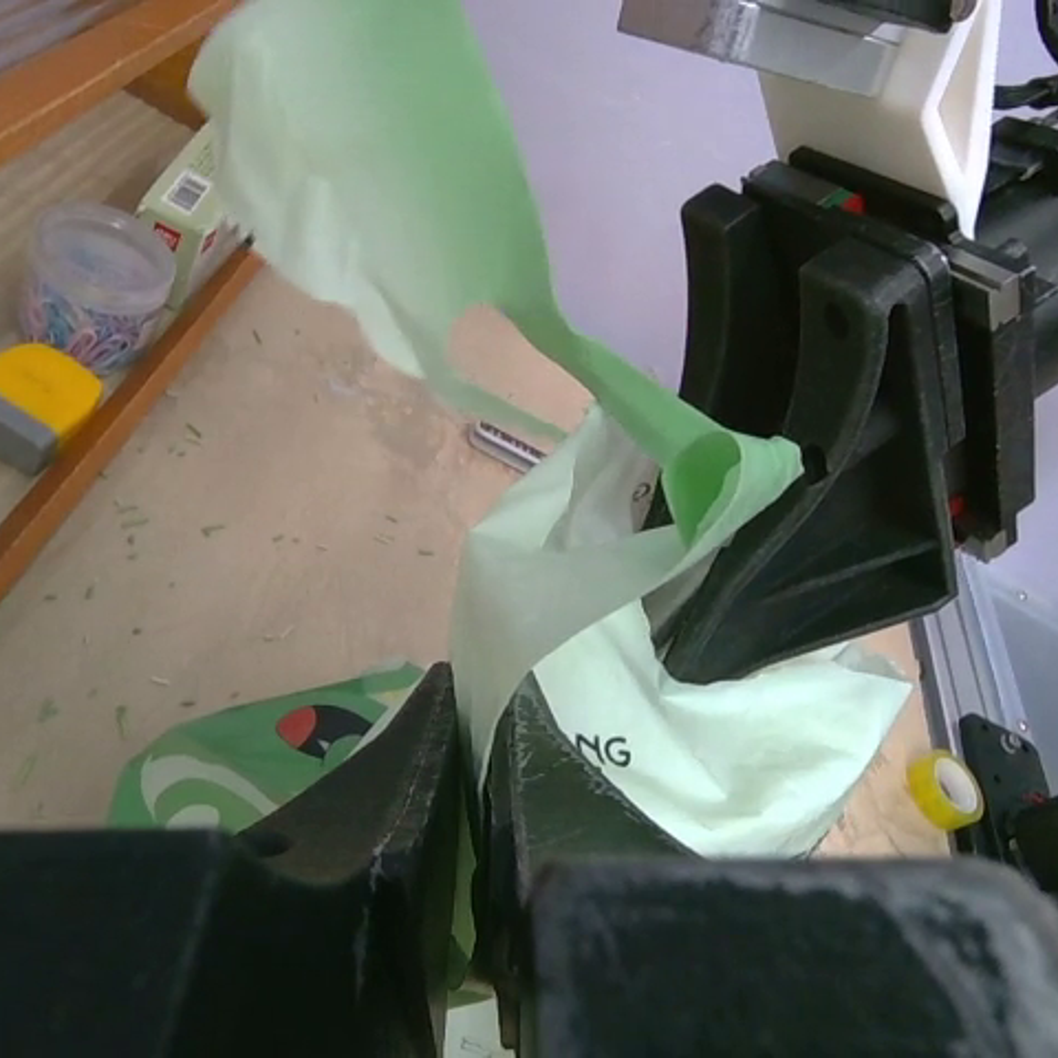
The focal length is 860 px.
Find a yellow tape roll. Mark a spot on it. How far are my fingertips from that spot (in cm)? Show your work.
Where the fingertips would meet: at (481, 681), depth: about 14.8 cm
Yellow tape roll: at (946, 787), depth: about 54.9 cm
Forward = object depth - fingertip depth = 54.9 - 14.8 = 40.1 cm
Right of the fingertips: about 27.8 cm
Down from the fingertips: about 13.7 cm
Total distance = sqrt(forward^2 + right^2 + down^2) = sqrt(40.1^2 + 27.8^2 + 13.7^2) = 50.7 cm
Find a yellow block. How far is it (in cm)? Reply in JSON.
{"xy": [23, 402], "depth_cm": 35.3}
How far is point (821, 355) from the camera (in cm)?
17.3
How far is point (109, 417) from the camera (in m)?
0.374
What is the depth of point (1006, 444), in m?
0.187
